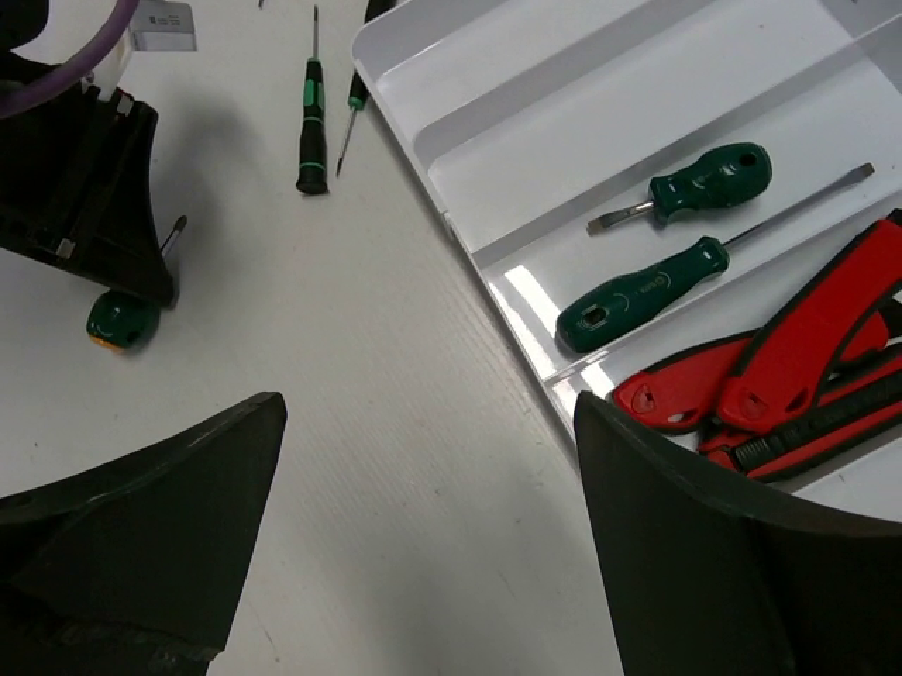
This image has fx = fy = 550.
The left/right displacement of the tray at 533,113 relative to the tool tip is 56 mm to the right.
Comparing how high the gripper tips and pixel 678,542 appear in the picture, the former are higher.
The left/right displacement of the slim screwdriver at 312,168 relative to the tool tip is 84 mm to the left.
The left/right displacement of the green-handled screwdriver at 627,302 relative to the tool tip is 97 mm to the right.
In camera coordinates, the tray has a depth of 345 mm.
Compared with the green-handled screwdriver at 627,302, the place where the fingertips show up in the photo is lower.
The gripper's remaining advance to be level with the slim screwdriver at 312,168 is 228 mm.
